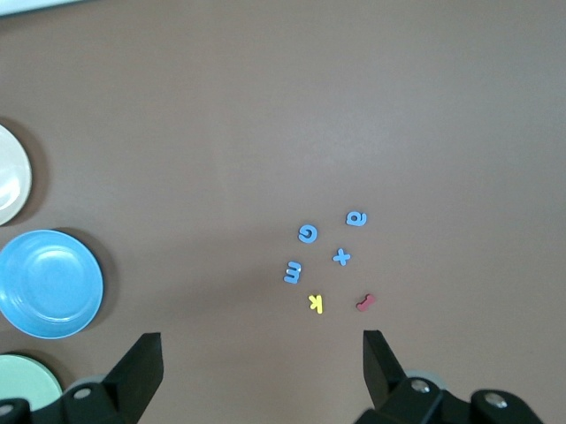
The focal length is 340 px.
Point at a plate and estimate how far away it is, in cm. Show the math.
Position in the image: (51, 289)
Edge pixels: (51, 230), (51, 338)
Apparent size = 338 - 230 = 108 px
Physical size ~ 19.5 cm
Depth = focal length * physical size / apparent size = 340 * 19.5 / 108 = 61.4 cm
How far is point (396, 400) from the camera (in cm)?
9.9
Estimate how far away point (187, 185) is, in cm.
60.2
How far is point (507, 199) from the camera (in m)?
0.585
